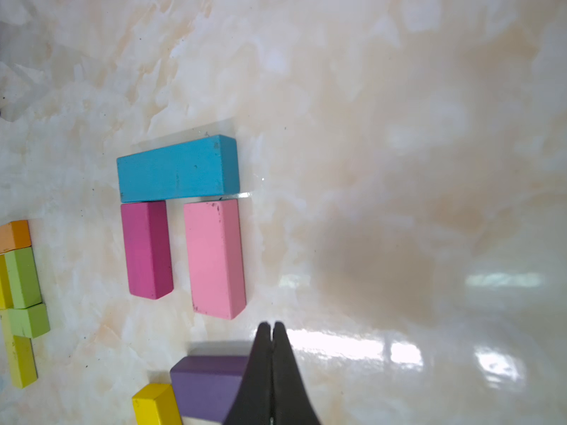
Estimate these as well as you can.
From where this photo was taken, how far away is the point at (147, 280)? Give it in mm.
154
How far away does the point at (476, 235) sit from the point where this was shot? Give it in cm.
9.3
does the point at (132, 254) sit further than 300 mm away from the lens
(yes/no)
no
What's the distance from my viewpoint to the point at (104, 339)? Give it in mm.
211
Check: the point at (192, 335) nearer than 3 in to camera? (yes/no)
no
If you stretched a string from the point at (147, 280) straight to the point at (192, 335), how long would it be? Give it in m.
0.046
